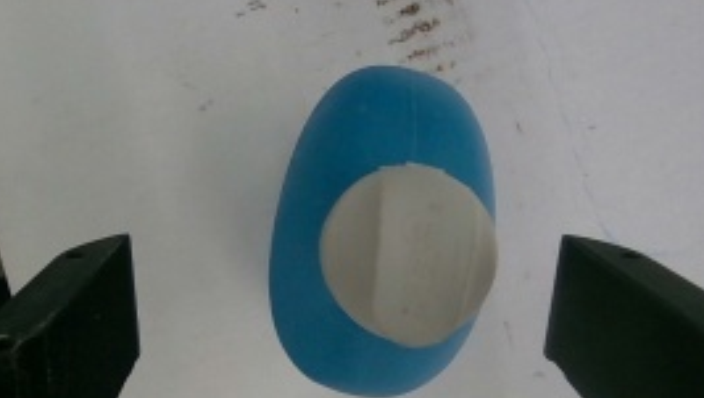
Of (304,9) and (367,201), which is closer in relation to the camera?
(367,201)

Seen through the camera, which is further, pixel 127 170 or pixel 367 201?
pixel 127 170

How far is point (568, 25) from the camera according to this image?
12.62 inches

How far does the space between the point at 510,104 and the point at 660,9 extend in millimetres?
96

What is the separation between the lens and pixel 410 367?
0.427ft

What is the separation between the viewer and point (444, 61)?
31.0 cm

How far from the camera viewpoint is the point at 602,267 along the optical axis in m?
0.095

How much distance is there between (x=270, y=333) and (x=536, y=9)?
0.219 metres

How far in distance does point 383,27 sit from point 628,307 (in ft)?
0.801

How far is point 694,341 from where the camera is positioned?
0.251ft

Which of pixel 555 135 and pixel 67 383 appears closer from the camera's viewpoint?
pixel 67 383

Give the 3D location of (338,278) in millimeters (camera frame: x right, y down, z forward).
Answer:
(-3, 15, 105)

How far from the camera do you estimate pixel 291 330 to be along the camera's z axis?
0.130 meters

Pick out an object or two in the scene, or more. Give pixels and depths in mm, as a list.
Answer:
- cap (410, 259): 99 mm

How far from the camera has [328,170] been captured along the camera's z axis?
12.8cm

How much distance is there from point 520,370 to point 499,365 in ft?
0.037

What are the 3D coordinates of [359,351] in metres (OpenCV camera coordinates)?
(0.001, 0.034, 0.125)

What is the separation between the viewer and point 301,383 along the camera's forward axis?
0.932ft
